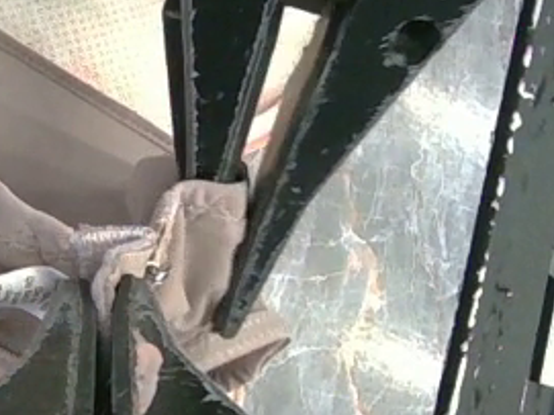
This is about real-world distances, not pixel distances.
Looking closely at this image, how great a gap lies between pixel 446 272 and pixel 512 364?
0.171 ft

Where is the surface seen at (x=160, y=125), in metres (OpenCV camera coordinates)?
(-0.043, -0.029, 0.314)

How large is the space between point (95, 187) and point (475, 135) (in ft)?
0.64

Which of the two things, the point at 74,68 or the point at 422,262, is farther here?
the point at 422,262

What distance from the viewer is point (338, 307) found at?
0.35 metres

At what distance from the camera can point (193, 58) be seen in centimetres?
15.4

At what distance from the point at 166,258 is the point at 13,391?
79 mm

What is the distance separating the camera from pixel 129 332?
11.4cm

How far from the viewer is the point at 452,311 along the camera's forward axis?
389mm

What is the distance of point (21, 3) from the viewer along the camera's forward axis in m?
0.29

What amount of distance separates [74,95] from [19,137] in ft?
0.09

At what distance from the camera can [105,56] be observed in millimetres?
304

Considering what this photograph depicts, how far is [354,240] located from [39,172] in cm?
14.1

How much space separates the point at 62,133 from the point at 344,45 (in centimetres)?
14.9

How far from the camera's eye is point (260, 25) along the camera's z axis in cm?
15.0

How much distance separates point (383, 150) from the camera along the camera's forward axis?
1.236 feet

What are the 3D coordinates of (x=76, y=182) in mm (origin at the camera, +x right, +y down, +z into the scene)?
(-65, -8, 277)

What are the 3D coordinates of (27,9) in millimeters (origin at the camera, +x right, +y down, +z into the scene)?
(-84, -67, 288)

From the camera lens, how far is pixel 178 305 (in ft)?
0.58
